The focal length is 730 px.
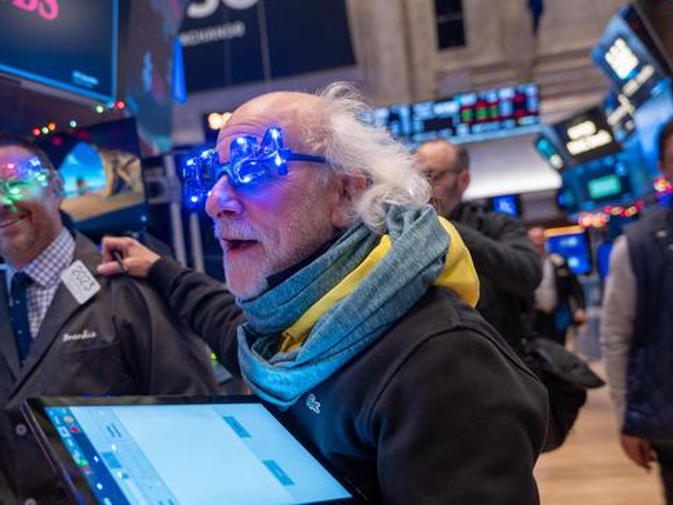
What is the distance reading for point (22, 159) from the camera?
1.99 meters

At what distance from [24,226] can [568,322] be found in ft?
19.9

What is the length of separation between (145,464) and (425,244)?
0.53 metres

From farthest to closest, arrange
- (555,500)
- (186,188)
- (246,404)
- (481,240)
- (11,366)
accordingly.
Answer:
(555,500)
(481,240)
(11,366)
(186,188)
(246,404)

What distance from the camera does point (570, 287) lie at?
717cm

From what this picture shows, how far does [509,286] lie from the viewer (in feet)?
8.34

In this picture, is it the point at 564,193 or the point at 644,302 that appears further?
the point at 564,193

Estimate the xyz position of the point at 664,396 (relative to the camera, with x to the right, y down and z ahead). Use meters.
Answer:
(1.11, 0.49, 2.56)

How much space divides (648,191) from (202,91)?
6.48 metres

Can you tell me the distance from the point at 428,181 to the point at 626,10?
408 centimetres

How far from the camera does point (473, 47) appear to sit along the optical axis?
1130cm

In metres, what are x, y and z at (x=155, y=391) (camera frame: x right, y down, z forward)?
(-0.48, 0.37, 1.92)

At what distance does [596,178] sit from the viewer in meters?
10.2

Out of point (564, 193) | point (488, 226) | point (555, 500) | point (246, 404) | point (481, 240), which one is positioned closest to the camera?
point (246, 404)

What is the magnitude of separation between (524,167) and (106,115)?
1125 cm

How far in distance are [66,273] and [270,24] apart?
829 cm

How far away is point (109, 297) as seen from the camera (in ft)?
6.48

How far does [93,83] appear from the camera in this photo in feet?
8.53

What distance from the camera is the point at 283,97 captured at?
1.39m

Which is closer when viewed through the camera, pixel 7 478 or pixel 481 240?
pixel 7 478

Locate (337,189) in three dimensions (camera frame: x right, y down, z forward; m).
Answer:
(0.00, -0.12, 1.38)

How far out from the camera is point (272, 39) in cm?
969

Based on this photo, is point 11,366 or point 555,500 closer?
point 11,366
